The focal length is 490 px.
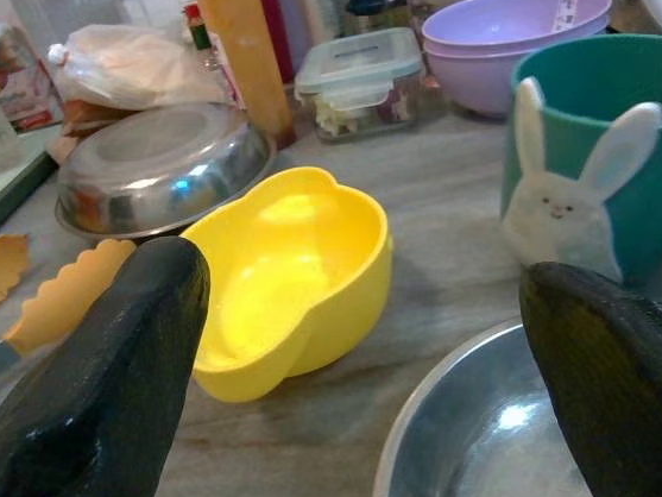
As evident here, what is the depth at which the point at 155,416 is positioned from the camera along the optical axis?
0.072 metres

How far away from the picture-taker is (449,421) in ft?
0.547

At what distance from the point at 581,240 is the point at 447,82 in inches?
9.18

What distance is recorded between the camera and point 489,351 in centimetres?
17.6

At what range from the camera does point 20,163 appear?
0.525 m

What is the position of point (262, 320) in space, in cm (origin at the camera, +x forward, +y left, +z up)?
(24.0, 3.4, -3.6)

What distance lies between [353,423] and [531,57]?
18.3 centimetres

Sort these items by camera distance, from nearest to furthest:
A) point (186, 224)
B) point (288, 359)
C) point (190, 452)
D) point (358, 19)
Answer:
point (288, 359) < point (190, 452) < point (186, 224) < point (358, 19)

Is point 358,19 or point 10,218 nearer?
point 10,218

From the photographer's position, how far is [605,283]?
0.081 meters

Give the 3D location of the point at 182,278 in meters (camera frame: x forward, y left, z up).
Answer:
(0.085, 0.026, -0.005)

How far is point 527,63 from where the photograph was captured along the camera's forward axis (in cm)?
22.1

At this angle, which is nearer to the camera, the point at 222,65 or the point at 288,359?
the point at 288,359

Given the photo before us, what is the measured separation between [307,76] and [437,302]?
26.2cm

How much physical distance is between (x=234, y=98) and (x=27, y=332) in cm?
26.0

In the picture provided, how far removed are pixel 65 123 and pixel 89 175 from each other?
153mm

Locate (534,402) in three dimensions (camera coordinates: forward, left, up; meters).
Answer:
(0.177, -0.075, -0.057)

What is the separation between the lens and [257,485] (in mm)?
181

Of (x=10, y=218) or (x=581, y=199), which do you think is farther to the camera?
(x=10, y=218)

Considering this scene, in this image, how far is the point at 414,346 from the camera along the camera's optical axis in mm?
222

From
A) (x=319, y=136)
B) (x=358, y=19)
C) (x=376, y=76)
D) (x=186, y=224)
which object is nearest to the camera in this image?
(x=186, y=224)

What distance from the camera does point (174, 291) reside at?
8.0 centimetres

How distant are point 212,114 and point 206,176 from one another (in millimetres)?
77
